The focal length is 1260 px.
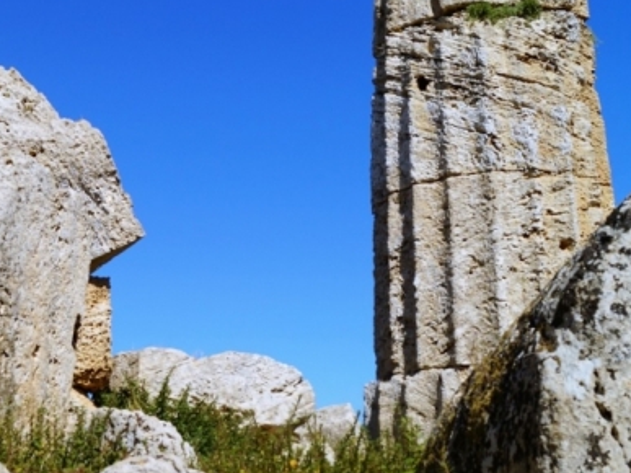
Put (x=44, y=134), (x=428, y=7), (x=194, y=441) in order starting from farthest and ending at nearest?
(x=428, y=7) > (x=44, y=134) > (x=194, y=441)

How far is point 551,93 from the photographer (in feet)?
43.0

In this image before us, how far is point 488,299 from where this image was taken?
12.1m

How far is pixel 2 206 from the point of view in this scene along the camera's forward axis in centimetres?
772

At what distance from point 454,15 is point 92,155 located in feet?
13.9

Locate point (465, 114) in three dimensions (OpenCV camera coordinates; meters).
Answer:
(1.48, -1.20, 12.74)

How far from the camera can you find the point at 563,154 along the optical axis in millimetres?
12894

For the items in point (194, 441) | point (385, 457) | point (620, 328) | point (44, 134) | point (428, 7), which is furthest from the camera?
point (428, 7)

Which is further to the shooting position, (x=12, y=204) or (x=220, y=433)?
(x=220, y=433)

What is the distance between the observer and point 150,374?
41.1 feet

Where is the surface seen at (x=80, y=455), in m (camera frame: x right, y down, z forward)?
(-1.31, 1.23, 6.93)

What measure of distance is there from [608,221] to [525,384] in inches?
30.4

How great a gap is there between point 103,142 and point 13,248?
356cm

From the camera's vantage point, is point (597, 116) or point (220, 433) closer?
point (220, 433)

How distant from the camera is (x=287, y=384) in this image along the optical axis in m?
12.8

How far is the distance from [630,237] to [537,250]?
7.45m

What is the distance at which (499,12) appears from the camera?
517 inches

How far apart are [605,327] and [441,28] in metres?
8.63

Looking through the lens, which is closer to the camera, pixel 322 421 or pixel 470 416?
pixel 470 416

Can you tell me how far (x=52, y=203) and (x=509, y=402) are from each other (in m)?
4.35

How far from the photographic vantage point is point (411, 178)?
12633 millimetres

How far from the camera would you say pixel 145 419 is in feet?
23.9

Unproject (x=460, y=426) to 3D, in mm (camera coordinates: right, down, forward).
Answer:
(615, 810, 5431)
